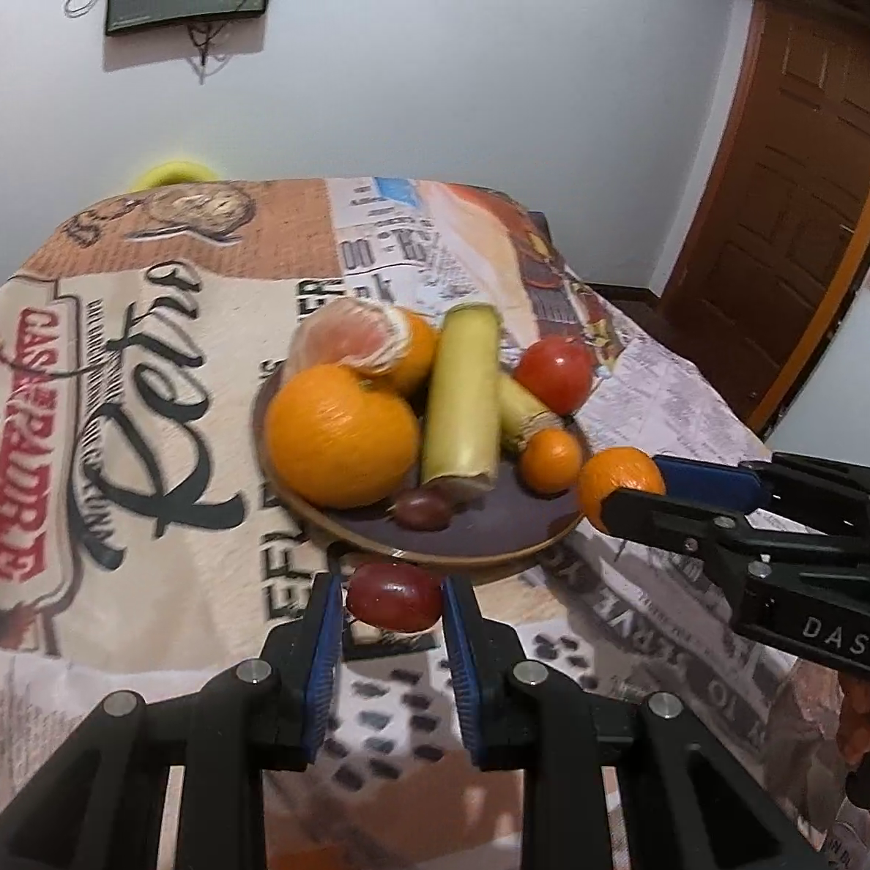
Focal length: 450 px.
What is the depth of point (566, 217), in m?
1.456
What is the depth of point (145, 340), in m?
0.264
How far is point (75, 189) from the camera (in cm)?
78.2
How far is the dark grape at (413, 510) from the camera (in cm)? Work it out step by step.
Physical size ≈ 2.8 cm
Opposite edges: (390, 510), (452, 510)
Apparent size = 452 - 390 = 62 px
Depth = focal length * physical size / apparent size = 450 * 2.8 / 62 = 20.3 cm
